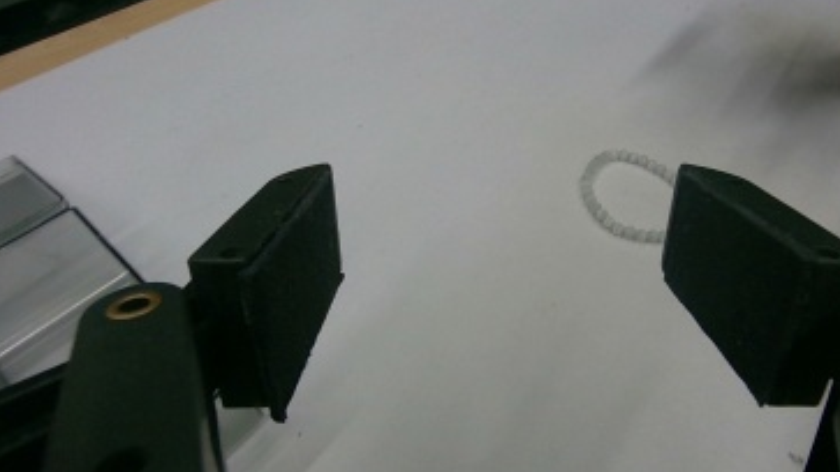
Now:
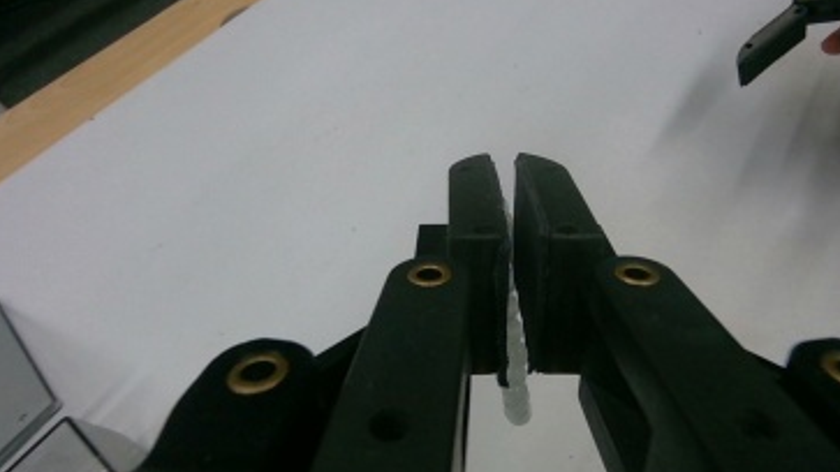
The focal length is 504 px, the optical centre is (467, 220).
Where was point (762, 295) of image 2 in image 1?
hidden
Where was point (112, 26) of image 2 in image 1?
hidden
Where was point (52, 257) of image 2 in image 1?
[73, 133]
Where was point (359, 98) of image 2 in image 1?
[374, 36]
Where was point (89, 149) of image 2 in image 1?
[121, 59]
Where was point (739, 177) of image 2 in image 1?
[718, 105]
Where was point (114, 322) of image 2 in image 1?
[124, 183]
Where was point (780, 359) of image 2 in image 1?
hidden
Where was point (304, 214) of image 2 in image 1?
[314, 113]
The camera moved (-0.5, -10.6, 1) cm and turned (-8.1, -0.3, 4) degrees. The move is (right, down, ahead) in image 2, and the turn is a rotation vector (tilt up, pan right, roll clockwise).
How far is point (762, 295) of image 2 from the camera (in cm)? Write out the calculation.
In image 1: hidden, so can't triangulate
Depth by eye ≈ 26.2 cm
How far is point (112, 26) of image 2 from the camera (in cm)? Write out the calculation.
In image 1: hidden, so can't triangulate
Depth by eye ≈ 151.8 cm
